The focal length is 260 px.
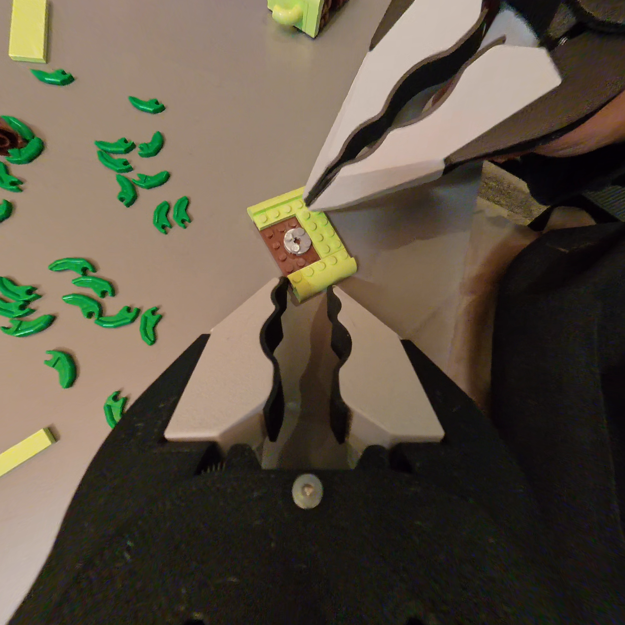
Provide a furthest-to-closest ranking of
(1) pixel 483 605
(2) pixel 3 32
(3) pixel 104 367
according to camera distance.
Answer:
(2) pixel 3 32 → (3) pixel 104 367 → (1) pixel 483 605

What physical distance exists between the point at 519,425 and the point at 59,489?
8.56 inches

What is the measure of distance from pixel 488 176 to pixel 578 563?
246 millimetres

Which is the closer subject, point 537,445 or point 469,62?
point 469,62

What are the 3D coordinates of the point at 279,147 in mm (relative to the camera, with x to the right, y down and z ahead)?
(-22, -109, 173)

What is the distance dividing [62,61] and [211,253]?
14.8cm

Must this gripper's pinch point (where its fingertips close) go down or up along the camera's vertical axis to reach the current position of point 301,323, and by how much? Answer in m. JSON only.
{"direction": "down", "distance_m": 0.020}

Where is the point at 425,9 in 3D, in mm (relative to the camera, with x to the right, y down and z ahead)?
(44, -117, 101)

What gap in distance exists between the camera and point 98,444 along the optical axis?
119 mm

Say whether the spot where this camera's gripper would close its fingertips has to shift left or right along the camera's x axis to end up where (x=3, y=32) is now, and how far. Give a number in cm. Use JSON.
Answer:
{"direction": "left", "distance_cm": 18.0}

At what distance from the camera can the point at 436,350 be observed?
0.534 feet

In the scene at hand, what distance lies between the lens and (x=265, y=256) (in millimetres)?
155

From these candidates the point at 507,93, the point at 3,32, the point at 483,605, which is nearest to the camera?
the point at 483,605

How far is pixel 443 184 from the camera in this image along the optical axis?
195mm

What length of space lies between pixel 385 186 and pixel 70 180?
0.167m

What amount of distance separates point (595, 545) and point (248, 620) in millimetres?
154

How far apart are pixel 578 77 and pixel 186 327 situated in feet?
0.610

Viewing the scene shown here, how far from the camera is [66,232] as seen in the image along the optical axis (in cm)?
13.6

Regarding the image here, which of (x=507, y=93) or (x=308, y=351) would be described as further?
(x=308, y=351)

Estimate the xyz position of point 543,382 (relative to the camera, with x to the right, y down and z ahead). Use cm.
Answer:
(11.8, 3.6, 13.4)

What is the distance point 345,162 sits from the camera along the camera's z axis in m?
0.127

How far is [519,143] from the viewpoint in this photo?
0.098m

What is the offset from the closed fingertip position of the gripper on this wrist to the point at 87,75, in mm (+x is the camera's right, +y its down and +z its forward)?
(-135, -128, 5)

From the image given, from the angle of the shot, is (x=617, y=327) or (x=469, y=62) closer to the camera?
(x=469, y=62)

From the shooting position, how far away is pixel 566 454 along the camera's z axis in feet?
0.394

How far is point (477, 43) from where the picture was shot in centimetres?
10.4

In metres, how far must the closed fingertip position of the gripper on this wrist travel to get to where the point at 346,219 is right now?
0.055
